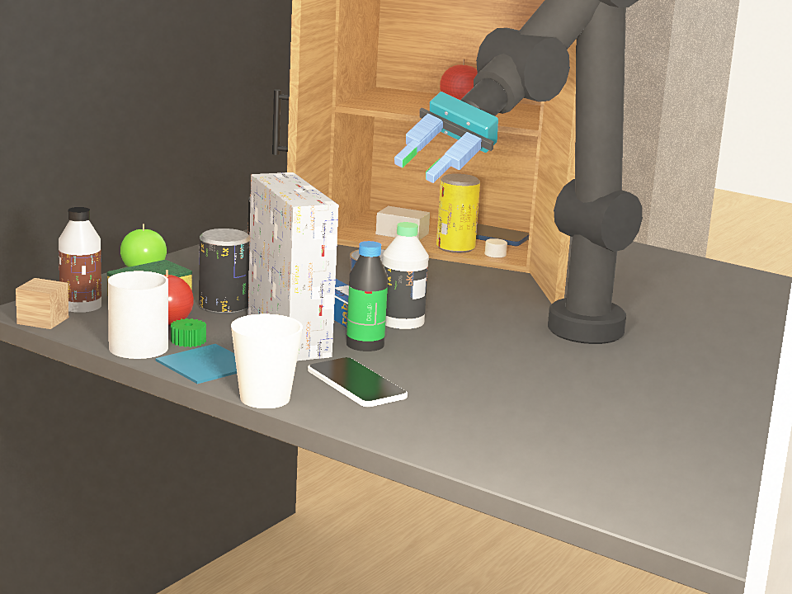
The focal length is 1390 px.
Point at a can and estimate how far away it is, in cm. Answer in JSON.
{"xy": [458, 213], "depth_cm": 230.8}
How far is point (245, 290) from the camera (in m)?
2.021
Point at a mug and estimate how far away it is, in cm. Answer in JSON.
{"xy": [138, 314], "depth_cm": 181.8}
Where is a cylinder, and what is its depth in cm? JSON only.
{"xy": [496, 247], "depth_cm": 231.4}
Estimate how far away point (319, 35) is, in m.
2.191
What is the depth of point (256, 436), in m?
2.962
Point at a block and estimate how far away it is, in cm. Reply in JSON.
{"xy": [42, 303], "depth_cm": 191.4}
